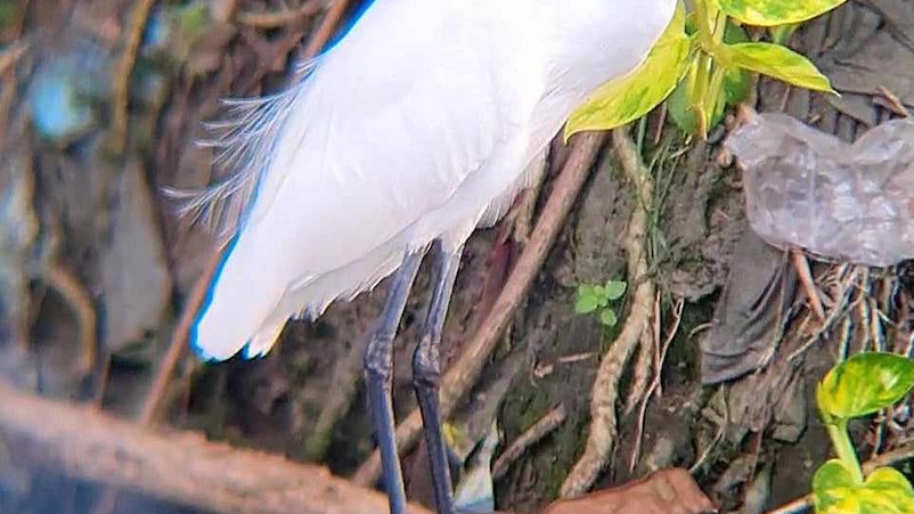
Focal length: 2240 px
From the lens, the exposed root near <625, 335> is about 1.60 meters away.
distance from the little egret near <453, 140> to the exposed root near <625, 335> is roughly 0.40 meters
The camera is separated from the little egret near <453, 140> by 1.23 meters.
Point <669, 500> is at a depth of 1.52 meters.
